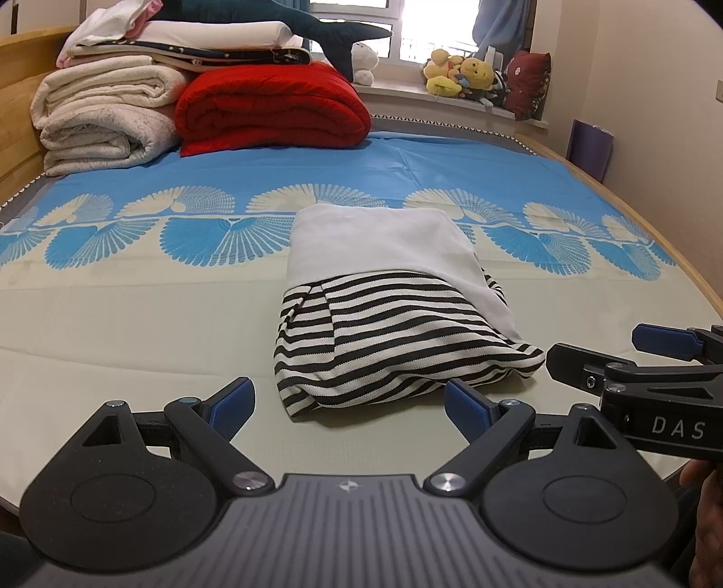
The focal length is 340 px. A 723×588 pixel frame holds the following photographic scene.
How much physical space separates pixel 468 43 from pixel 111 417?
8.310 ft

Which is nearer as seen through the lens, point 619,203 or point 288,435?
point 288,435

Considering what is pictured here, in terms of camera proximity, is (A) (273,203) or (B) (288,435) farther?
(A) (273,203)

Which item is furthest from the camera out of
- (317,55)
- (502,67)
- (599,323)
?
(502,67)

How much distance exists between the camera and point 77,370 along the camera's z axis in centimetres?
30.2

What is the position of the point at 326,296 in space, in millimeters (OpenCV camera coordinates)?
(-28, -5, 330)

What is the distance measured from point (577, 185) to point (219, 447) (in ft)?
4.209

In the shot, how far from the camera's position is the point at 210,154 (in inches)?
33.64

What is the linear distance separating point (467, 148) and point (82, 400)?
126.9cm

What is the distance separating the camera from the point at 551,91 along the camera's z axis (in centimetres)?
119.7

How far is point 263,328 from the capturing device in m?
0.390

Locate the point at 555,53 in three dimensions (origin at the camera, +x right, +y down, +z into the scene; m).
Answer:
(0.976, -1.208, 1.069)

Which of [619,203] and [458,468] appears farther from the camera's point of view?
[619,203]

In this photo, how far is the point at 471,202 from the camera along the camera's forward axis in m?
0.717

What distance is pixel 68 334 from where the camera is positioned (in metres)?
0.339

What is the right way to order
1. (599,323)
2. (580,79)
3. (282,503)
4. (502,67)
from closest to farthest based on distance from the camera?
(282,503), (599,323), (580,79), (502,67)

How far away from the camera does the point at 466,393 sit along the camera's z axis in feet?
0.417

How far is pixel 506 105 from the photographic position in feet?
4.427

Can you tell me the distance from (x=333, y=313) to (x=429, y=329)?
0.299ft

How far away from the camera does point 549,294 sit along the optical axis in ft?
1.581

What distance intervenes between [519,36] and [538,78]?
1.928 feet

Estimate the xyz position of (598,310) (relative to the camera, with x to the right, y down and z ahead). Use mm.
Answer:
(418, 15, 463)

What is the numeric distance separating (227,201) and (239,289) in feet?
0.942
